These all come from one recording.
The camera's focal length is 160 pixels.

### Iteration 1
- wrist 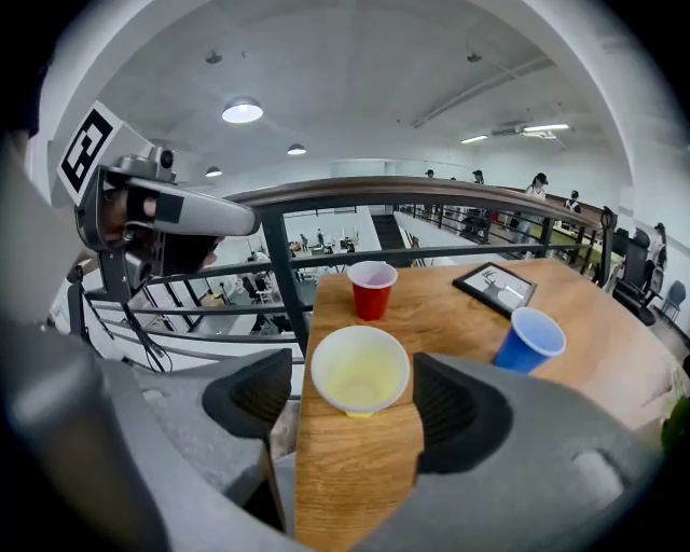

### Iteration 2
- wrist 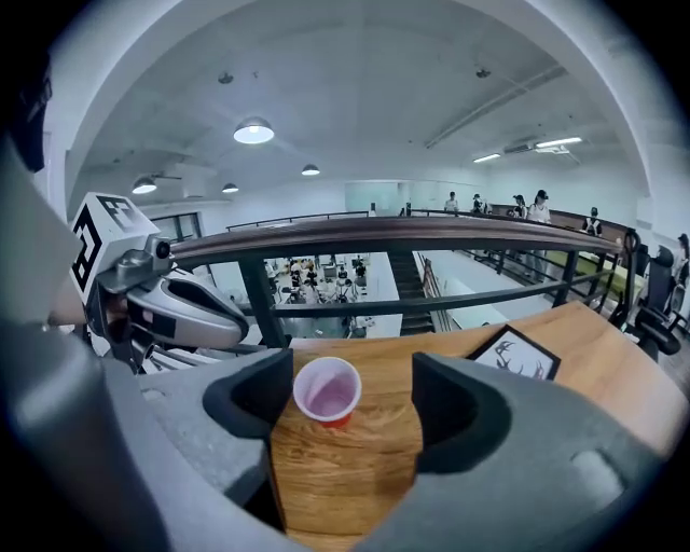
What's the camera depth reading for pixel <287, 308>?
0.45 m.
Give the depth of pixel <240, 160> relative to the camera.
4.03 m.
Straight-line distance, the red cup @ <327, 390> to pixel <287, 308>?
0.31 m.
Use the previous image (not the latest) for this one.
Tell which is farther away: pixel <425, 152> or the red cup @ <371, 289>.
Pixel <425, 152>.
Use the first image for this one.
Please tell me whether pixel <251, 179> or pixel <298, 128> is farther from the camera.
Pixel <251, 179>.
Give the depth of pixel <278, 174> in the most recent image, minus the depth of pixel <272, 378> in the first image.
4.50 m.
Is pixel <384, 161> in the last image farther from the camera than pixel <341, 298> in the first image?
Yes.
